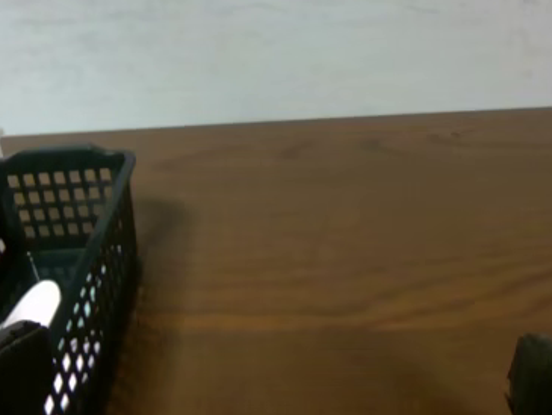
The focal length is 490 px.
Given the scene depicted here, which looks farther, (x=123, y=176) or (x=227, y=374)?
(x=123, y=176)

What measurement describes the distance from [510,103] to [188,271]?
0.45 m

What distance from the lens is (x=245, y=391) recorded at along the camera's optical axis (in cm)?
29.2

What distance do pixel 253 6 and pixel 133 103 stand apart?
7.48 inches

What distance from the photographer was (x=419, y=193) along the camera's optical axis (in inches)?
17.96

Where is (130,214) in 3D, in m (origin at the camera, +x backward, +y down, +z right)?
(-0.360, 0.005, -0.106)

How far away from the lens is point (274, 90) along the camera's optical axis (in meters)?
0.59

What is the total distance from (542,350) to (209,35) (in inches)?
21.08

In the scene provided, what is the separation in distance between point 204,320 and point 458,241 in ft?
0.68

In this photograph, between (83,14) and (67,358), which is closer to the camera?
(67,358)

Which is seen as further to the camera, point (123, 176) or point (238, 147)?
point (238, 147)

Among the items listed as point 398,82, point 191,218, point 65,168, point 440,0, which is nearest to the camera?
point 65,168

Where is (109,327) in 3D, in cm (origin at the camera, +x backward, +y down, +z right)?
(-30.6, 7.4, -10.3)

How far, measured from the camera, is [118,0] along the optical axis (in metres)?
0.54

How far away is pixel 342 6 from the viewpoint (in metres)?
0.54

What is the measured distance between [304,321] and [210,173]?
22.9cm

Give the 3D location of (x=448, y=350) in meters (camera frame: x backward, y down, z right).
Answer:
(-0.306, 0.088, 0.106)

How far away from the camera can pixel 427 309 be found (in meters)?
0.34

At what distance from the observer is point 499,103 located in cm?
59.9

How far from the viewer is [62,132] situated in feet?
2.06

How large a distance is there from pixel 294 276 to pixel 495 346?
0.470 ft

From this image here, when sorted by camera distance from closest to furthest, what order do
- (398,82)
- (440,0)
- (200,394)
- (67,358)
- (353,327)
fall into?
(67,358)
(200,394)
(353,327)
(440,0)
(398,82)

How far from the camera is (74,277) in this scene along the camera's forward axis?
0.25 metres
